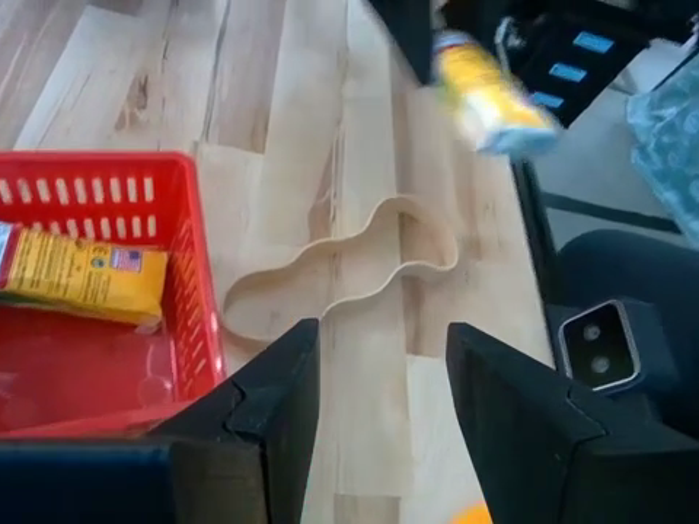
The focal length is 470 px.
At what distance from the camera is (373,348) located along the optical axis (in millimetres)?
249

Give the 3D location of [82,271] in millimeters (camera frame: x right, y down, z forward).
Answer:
(-113, 4, 195)

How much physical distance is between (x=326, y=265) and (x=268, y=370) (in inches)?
7.42

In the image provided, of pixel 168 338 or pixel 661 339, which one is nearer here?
pixel 168 338

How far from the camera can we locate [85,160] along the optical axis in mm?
192

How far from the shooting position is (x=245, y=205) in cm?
27.1

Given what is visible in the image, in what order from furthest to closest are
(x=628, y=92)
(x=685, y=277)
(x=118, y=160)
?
(x=628, y=92) > (x=685, y=277) > (x=118, y=160)

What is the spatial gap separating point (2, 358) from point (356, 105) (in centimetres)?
26.2

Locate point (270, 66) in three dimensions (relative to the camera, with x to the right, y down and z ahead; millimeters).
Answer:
(-57, -141, 337)

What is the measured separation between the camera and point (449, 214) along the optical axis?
1.031 feet

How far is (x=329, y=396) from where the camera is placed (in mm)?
229

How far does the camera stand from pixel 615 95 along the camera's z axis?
221.3cm

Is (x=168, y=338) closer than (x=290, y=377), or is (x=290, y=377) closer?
(x=290, y=377)

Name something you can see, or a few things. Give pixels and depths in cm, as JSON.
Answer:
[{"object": "red basket", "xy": [198, 315], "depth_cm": 18.1}]

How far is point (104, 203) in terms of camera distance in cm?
21.0

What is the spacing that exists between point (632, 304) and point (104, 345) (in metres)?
0.260

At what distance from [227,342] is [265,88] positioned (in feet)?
0.615

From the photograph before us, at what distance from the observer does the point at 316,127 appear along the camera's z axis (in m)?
0.320
